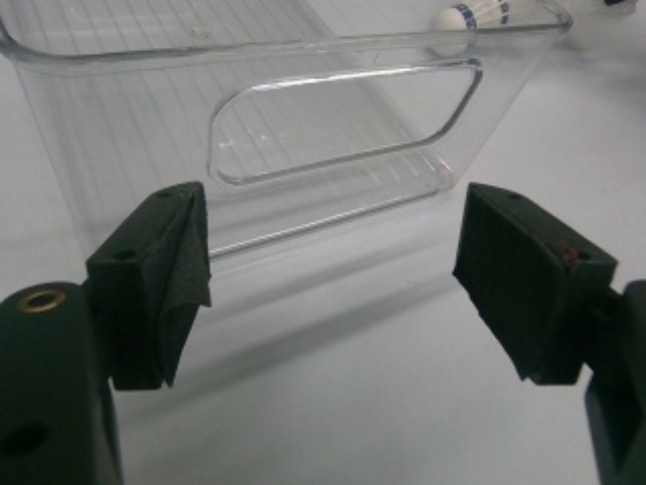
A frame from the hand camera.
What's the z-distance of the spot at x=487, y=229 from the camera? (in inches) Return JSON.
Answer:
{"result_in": 3.9}
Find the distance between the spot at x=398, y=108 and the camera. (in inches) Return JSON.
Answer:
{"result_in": 9.1}
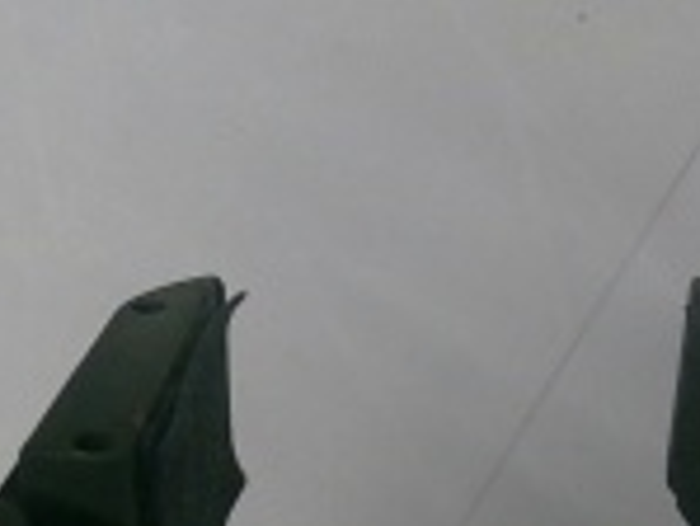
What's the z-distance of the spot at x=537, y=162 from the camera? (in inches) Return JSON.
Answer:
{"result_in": 7.1}
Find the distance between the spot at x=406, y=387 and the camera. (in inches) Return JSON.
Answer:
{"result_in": 6.5}
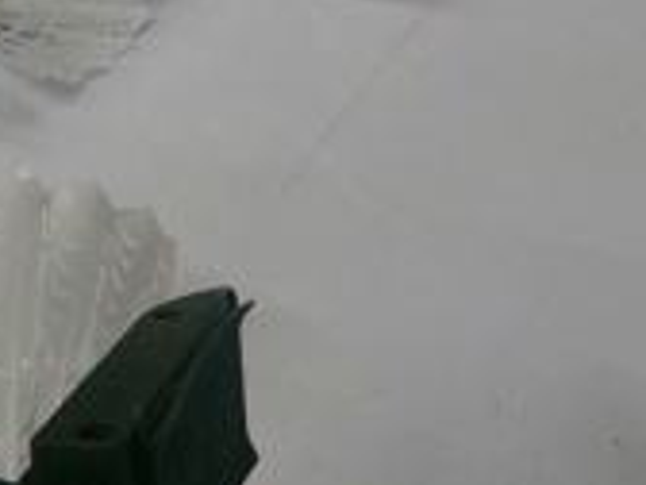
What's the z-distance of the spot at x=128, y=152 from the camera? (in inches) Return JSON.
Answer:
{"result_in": 9.4}
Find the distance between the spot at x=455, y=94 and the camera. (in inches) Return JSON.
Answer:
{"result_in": 8.7}
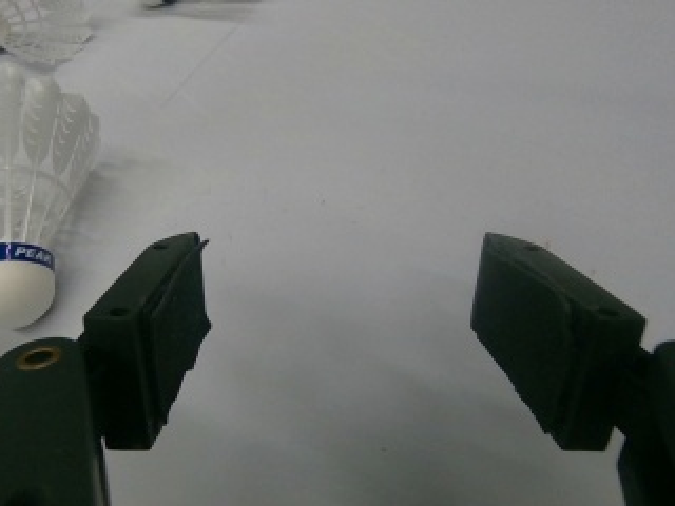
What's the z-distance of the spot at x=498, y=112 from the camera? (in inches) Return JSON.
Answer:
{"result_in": 7.4}
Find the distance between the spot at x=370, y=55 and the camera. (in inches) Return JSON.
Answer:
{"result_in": 8.7}
